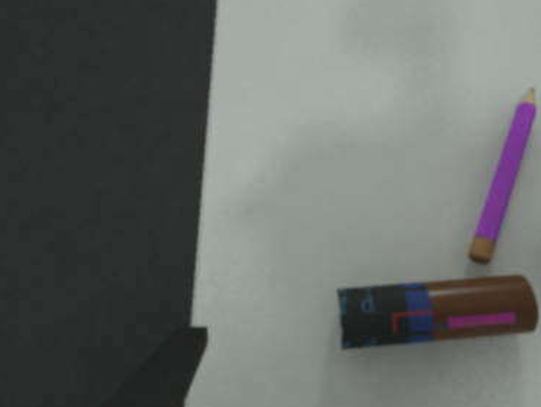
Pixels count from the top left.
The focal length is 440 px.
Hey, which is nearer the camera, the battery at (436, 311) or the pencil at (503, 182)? the battery
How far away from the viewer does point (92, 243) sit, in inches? 36.2 inches
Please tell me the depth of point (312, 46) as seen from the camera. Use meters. 0.217 meters
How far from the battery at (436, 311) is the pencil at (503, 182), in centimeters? 6.6 centimeters
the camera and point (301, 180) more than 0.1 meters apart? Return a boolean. true
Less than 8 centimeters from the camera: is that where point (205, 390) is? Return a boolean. false
